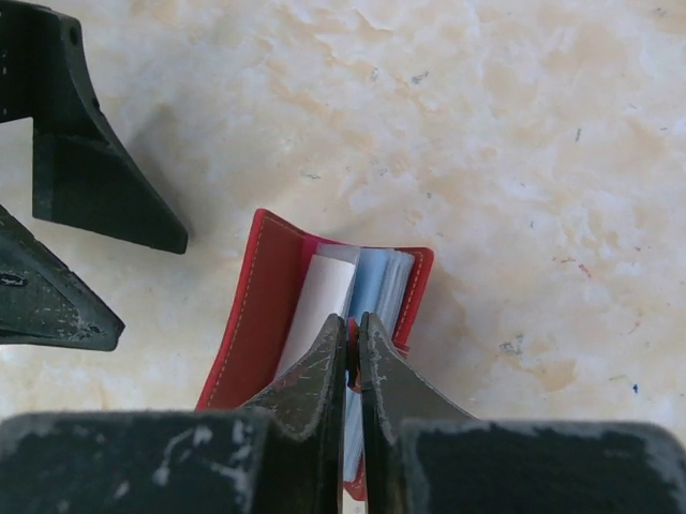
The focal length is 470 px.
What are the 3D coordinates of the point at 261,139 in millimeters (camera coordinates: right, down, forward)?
(-46, -67, 267)

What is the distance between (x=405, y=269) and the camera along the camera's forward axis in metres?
0.20

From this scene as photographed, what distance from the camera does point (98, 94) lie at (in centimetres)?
28.9

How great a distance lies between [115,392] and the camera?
26.0 centimetres

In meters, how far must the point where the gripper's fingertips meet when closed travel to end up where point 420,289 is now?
0.06

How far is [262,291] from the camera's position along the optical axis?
0.20 m

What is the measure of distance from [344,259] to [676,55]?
0.695 feet

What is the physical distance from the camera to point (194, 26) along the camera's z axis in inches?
11.23

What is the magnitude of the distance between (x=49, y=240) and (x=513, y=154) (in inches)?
10.61

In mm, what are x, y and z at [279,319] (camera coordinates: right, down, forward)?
(-29, 29, 219)

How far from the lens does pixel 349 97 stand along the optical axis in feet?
0.86

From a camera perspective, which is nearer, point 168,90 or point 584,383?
point 584,383

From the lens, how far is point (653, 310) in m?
0.22

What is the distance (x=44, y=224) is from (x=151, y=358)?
0.347ft

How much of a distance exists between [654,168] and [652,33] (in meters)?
0.08

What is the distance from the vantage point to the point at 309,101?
266 mm

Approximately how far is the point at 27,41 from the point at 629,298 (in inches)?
12.09

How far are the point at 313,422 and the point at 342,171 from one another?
0.661ft

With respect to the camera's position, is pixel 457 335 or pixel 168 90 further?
pixel 168 90

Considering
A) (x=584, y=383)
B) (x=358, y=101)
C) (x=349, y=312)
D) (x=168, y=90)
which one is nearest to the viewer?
(x=349, y=312)

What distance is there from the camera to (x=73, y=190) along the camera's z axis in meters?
0.24

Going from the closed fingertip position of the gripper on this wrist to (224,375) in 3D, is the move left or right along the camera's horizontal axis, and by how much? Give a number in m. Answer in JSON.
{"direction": "left", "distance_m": 0.052}

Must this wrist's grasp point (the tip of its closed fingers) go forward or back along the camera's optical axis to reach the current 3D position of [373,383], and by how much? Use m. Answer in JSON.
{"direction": "back", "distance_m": 0.059}

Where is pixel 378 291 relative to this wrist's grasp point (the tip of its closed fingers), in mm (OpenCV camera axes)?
(10, -7, 40)

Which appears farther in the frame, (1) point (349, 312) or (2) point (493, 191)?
(2) point (493, 191)

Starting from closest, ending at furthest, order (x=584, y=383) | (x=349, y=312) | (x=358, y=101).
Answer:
(x=349, y=312) < (x=584, y=383) < (x=358, y=101)

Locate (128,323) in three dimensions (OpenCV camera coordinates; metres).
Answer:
(-0.120, 0.038, 0.265)
